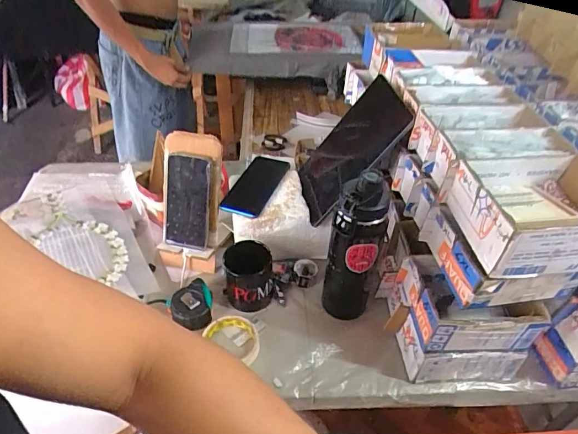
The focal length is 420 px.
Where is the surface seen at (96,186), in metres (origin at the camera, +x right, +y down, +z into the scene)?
(-0.460, -0.072, 0.996)

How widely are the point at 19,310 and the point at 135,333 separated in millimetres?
94

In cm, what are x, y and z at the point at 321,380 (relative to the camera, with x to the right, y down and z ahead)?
(5.1, 25.5, 65.5)

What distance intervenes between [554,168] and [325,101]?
3.469 ft

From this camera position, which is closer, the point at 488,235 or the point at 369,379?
the point at 488,235

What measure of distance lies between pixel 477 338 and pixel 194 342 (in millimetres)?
412

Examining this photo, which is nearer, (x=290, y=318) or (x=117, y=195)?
(x=290, y=318)

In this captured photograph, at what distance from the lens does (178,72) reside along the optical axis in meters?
1.29

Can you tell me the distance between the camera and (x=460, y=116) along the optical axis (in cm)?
64.6

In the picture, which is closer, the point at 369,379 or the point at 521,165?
the point at 521,165

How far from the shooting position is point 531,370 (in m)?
0.70

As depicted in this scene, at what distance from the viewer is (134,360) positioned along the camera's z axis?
0.31 m

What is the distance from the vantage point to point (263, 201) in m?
0.79

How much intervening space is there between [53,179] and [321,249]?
26.71 inches

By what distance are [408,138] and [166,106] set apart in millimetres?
1028

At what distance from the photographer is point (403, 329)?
0.69m

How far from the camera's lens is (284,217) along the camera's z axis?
2.513ft

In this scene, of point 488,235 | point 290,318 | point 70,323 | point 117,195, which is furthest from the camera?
point 117,195

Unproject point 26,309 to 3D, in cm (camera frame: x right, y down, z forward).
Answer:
(-15.5, 5.4, 24.6)

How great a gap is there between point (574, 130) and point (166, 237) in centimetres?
70.4

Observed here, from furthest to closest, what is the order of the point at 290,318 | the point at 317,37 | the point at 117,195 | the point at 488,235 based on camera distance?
the point at 317,37
the point at 117,195
the point at 290,318
the point at 488,235

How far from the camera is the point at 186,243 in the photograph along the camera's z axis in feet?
2.72

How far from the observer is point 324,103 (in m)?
1.54
